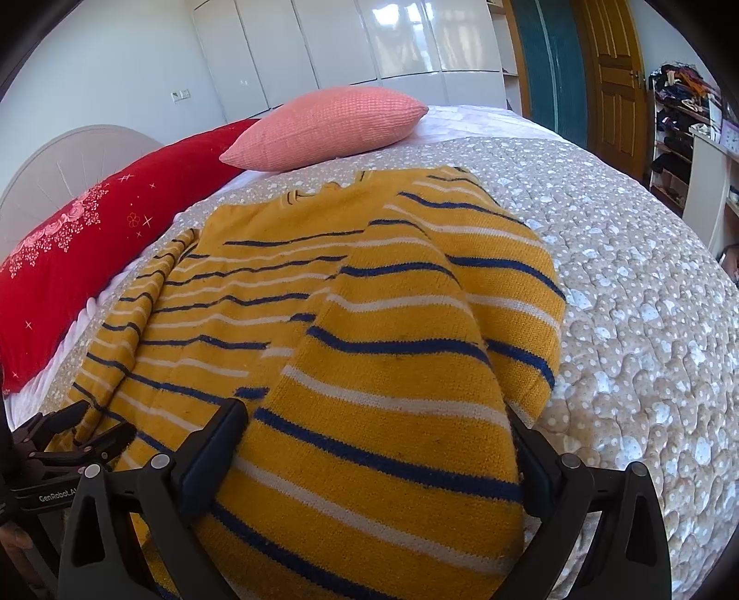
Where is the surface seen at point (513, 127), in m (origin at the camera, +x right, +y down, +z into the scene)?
(0.363, -0.465, 0.503)

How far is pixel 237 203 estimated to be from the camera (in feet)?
1.39

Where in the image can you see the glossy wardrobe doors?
[406,41]

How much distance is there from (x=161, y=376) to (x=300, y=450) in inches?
5.77

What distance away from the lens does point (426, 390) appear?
3.50 inches

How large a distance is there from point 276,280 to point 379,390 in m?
0.14

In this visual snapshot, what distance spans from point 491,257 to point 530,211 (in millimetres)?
134

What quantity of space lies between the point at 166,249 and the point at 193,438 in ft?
1.14

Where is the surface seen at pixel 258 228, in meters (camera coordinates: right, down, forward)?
(-0.111, -0.094, 0.274)

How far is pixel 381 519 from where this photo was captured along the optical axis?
6.6 cm

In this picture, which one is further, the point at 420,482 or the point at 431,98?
the point at 431,98

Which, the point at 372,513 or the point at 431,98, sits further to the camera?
the point at 431,98

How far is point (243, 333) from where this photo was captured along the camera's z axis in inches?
6.78

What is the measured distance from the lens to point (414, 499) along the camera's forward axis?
0.07 metres

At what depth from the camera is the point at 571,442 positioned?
85 millimetres

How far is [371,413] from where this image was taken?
0.09m

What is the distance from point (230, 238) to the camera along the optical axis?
29.2cm

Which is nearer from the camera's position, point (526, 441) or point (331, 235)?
point (526, 441)
